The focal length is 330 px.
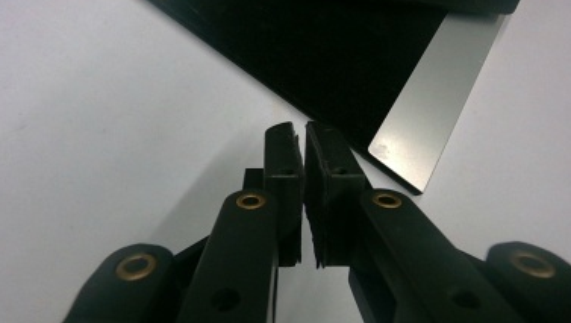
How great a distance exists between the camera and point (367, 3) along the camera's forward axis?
0.523ft

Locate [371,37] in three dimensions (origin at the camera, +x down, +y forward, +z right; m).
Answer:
(-0.058, 0.154, 0.040)

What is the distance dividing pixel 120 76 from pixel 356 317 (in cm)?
12.2

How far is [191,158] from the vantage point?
11.8cm

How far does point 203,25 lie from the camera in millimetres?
133

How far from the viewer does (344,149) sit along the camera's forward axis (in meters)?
0.09

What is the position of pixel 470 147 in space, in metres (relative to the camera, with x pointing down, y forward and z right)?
(-0.006, 0.155, 0.086)

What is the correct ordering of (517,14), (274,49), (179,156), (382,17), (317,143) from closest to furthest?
(317,143), (179,156), (274,49), (382,17), (517,14)

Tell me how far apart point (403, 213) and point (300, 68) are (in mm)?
85

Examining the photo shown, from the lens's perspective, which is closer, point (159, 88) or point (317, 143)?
point (317, 143)

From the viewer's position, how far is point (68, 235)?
10.0cm

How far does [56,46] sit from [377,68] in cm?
12.9

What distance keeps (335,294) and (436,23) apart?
14.4 cm

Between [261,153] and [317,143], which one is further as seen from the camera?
[261,153]

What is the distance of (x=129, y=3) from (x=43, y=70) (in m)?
0.04

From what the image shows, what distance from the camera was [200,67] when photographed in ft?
0.43

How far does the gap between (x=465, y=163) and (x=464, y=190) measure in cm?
1.3

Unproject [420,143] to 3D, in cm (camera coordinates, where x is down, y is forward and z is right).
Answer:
(-0.8, 14.7, 6.0)

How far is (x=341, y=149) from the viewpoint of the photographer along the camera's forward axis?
91 millimetres

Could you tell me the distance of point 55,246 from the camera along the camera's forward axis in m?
0.10

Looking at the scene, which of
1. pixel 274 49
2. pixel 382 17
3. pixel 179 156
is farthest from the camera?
pixel 382 17

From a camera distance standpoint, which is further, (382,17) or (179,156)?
(382,17)

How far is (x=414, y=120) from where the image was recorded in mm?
150
